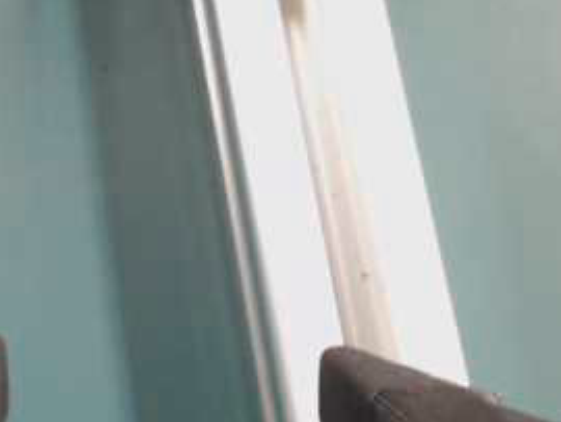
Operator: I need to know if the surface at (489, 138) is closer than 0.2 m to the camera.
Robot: no
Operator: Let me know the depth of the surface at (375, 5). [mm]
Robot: 247
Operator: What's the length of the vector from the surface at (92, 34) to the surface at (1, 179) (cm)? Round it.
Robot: 4
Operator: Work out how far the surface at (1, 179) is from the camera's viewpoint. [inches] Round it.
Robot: 10
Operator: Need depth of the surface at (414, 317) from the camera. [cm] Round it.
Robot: 22
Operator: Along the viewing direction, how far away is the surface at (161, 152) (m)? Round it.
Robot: 0.25
